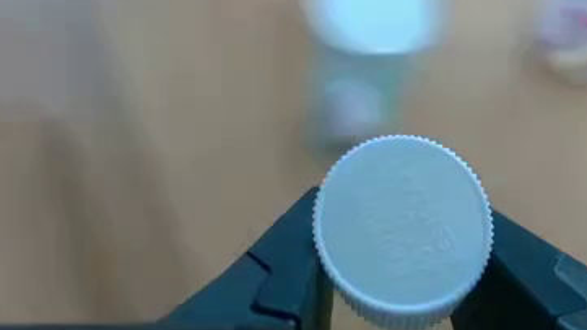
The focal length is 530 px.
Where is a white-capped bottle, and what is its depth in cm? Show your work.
Location: (404, 230)
Endpoints: (340, 291), (466, 165)
Apparent size = sqrt((466 - 340)^2 + (291 - 165)^2) = 178 px
Actual size: about 2.6 cm
Depth = focal length * actual size / apparent size = 530 * 2.6 / 178 = 7.7 cm
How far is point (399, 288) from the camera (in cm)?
7.3
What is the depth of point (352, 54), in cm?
11.9
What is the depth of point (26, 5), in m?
0.225
